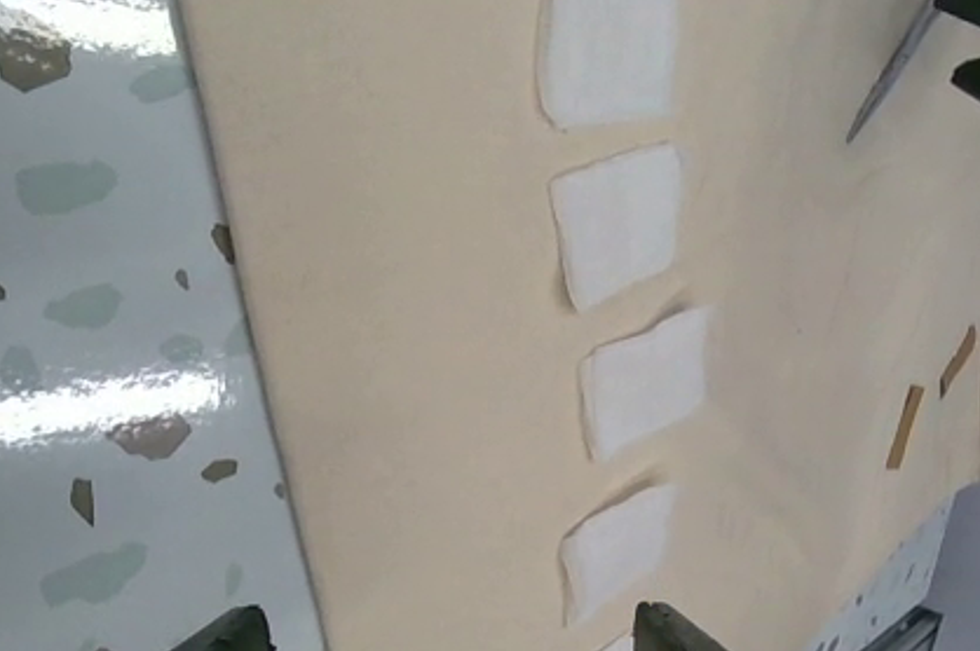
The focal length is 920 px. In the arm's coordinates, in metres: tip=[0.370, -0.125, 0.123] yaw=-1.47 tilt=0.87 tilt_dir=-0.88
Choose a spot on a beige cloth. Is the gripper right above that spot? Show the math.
Beige cloth: pixel (359, 26)
Going straight down, the gripper lands at: (140, 433)
Gap right in the picture ≈ 0.070 m
Gap up in the picture ≈ 0.091 m
Picture right, in the arm's axes = (cos(yaw), sin(yaw)) = (cos(-1.47), sin(-1.47)) = (0.101, -0.995)
Picture up, in the arm's axes = (-sin(yaw), cos(yaw)) = (0.995, 0.101)
Move = gap right × picture right + gap up × picture up = 0.070 × (0.101, -0.995) + 0.091 × (0.995, 0.101) = (0.098, -0.060) m
Goal = tip + move = (0.370, -0.125) + (0.098, -0.060) = (0.468, -0.185) m
Length of the move = √(0.098² + (-0.060)²) = 0.115 m
Lined up (within 0.02 m)? 0.115 ≥ 0.02, so no
